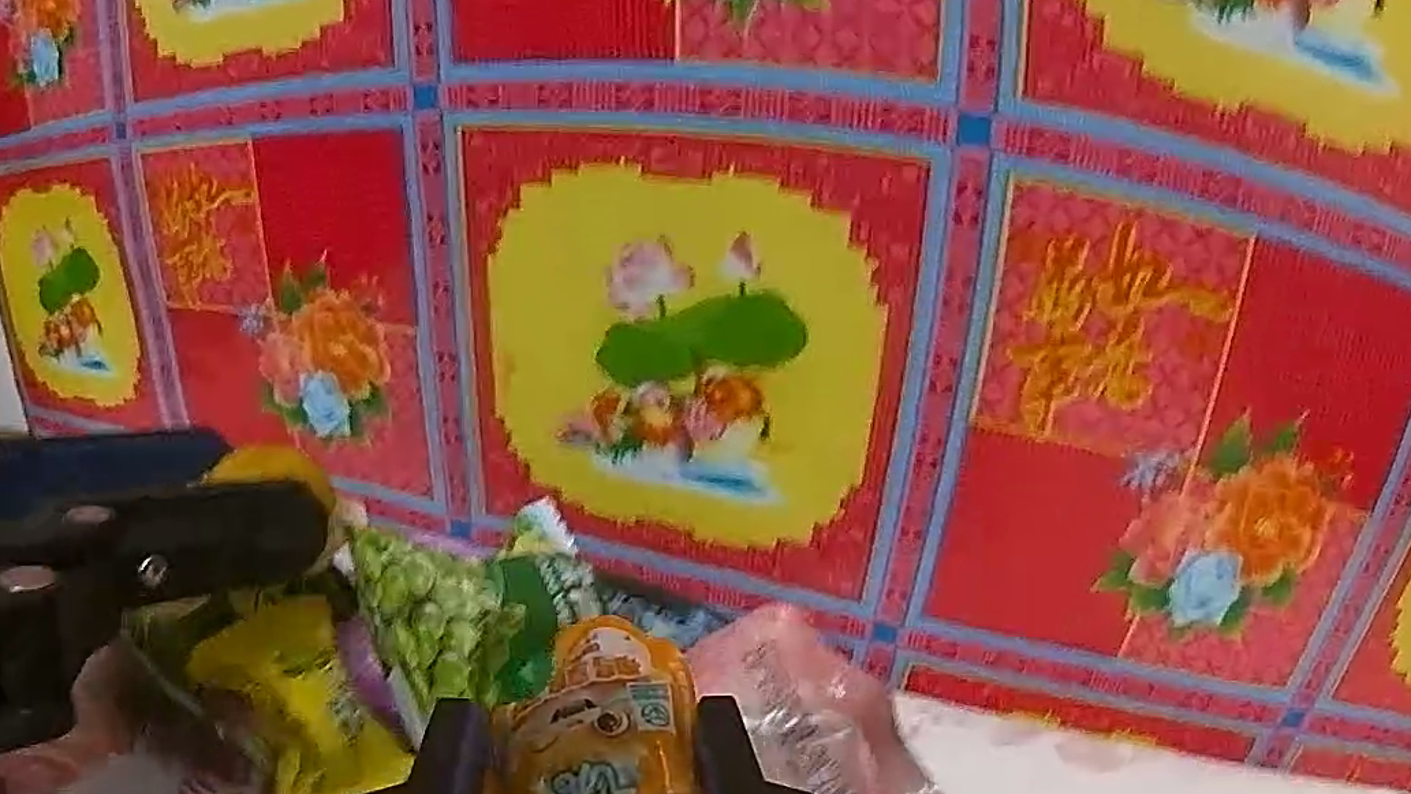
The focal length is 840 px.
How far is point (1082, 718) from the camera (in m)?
0.227
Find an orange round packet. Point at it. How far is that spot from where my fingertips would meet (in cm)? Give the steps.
Where the fingertips would meet: at (598, 735), depth ≈ 12.9 cm
Orange round packet: at (592, 786), depth ≈ 9.9 cm
Forward = object depth - fingertip depth = 9.9 - 12.9 = -3.0 cm
Right of the fingertips ≈ -0.1 cm
Down from the fingertips ≈ -0.2 cm
Straight-line distance = sqrt(forward^2 + right^2 + down^2) = sqrt((-3.0)^2 + (-0.1)^2 + (-0.2)^2) = 3.0 cm
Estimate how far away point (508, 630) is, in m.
0.150
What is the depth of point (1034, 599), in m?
0.218
